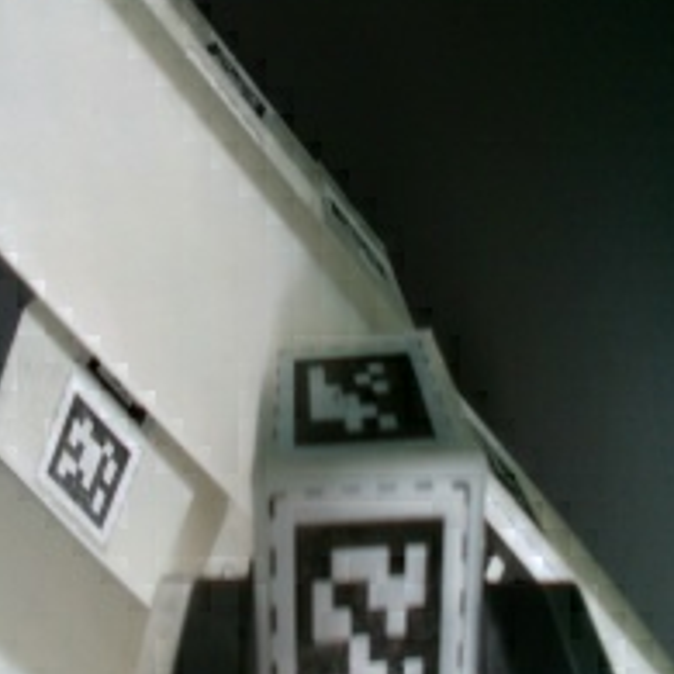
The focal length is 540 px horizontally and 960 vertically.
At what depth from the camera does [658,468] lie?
8.78 inches

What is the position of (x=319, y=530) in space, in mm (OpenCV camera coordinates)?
(-2, 14, 69)

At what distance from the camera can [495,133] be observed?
0.653ft

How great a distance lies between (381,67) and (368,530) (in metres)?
0.142

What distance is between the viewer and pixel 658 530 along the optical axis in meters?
0.227

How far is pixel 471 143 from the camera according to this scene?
0.199 meters

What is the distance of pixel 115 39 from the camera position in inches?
3.71

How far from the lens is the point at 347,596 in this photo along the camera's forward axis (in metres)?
0.071

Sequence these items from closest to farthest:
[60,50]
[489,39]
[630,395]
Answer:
[60,50]
[489,39]
[630,395]

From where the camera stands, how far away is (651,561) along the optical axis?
22.9 centimetres

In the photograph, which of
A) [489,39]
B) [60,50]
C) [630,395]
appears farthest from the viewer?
[630,395]

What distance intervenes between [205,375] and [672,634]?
0.223 metres

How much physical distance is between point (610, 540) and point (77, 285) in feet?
0.691

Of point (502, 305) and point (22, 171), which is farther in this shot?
point (502, 305)

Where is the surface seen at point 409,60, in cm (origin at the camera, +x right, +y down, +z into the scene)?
(2.6, -5.5, 19.4)

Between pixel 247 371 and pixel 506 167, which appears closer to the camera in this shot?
pixel 247 371

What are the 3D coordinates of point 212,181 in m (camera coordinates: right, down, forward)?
(-0.023, -0.016, 0.099)

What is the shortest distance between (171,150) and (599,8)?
0.162 meters

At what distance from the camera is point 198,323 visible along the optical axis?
0.336 feet

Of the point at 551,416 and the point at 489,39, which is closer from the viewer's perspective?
the point at 489,39

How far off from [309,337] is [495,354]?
0.127m

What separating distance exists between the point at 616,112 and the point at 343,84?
0.099 meters

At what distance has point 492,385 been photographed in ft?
0.704
